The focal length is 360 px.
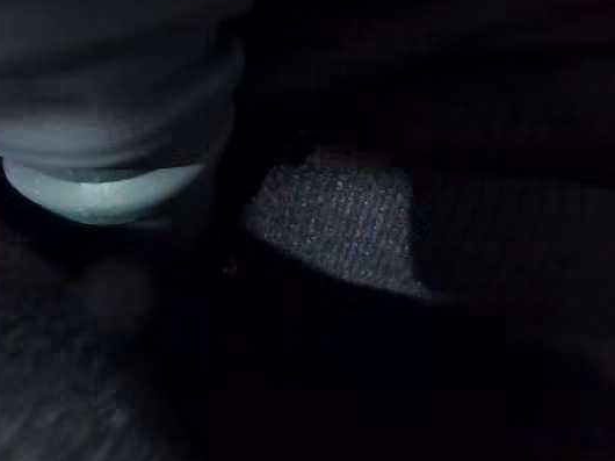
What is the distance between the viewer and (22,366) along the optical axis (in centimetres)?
5.8

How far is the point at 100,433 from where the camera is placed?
6.1cm

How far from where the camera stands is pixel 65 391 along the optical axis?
6.0 cm

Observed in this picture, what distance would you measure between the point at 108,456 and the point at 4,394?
2.1cm

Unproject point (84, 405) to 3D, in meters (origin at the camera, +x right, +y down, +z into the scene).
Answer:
(-0.040, 0.031, 0.061)

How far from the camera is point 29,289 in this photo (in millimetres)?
65

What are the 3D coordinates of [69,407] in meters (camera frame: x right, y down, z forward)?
(-0.042, 0.031, 0.059)

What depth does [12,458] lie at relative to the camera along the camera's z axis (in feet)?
0.18

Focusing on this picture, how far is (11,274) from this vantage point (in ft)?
0.23

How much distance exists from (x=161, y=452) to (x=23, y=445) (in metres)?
0.02

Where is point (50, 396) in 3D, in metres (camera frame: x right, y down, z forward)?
(-0.044, 0.029, 0.058)

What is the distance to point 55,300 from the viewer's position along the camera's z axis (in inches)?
2.61

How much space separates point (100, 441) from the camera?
2.38 inches

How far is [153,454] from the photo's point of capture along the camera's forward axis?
66 millimetres
